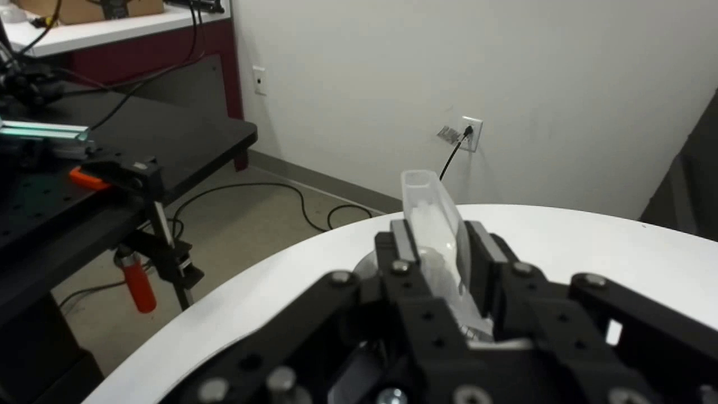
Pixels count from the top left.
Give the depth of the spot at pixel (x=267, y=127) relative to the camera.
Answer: 185.1 cm.
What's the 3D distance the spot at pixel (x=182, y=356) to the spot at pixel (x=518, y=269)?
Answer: 31.3 cm.
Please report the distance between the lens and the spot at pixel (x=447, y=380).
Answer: 7.6 cm.
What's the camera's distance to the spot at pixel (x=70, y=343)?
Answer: 40.3 cm.
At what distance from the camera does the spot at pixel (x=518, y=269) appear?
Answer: 12.7 cm.
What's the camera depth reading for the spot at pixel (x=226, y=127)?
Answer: 50.0 cm.
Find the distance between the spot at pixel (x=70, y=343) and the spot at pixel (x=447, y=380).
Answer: 45.5 cm.
